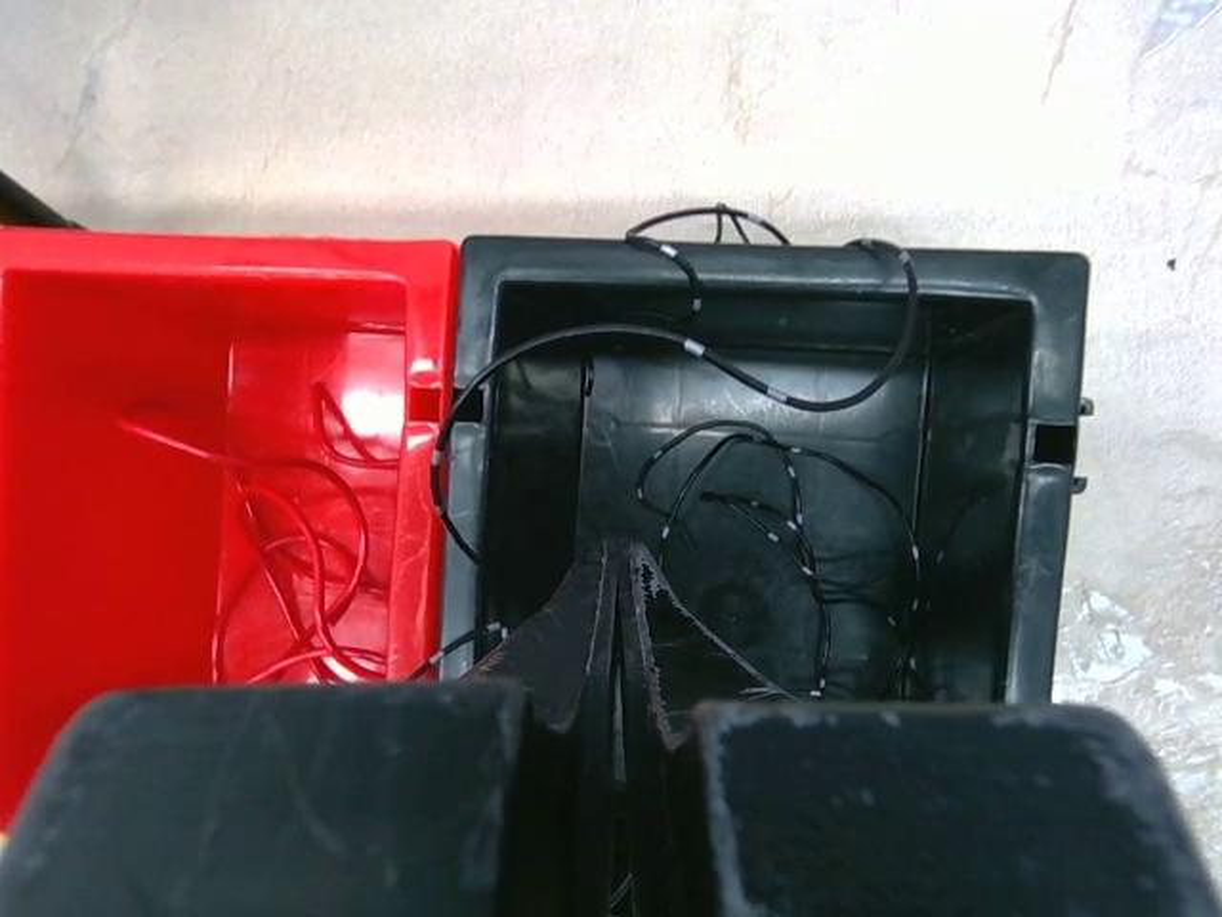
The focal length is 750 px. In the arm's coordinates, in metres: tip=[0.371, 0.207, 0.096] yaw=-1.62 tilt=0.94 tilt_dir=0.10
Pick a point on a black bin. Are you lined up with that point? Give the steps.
Black bin: at (969, 434)
Going straight down, the gripper lands at: (671, 542)
Offset right in the picture ~ 0.073 m
Offset up in the picture ~ 0.028 m
Picture right, in the arm's axes = (cos(yaw), sin(yaw)) = (cos(-1.62), sin(-1.62)) = (-0.049, -0.999)
Picture up, in the arm's axes = (-sin(yaw), cos(yaw)) = (0.999, -0.049)
Move = offset right * picture right + offset up * picture up = 0.073 * (-0.049, -0.999) + 0.028 * (0.999, -0.049) = (0.024, -0.074) m
Target = tip + move = (0.371, 0.207) + (0.024, -0.074) = (0.395, 0.133) m
Length of the move = sqrt(0.024**2 + (-0.074)**2) = 0.078 m
Lined up (within 0.02 m)? 0.078 >= 0.02, so no
